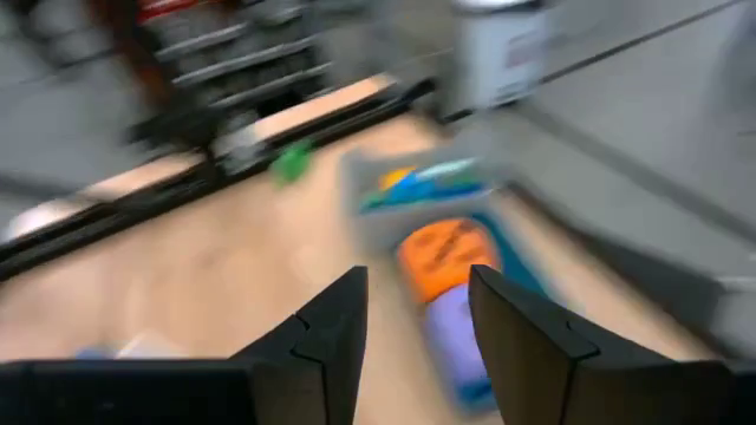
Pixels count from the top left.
Compared with the jaws, is the orange die located at (x=443, y=255) on the left or the right? Answer: right
The gripper must shift which way to line up with the purple die located at (x=455, y=325), left or right? Answer: right
how much further forward from the fingertips to the purple die located at (x=455, y=325)
(Unit: centimetres) Digits only. Answer: 17.5
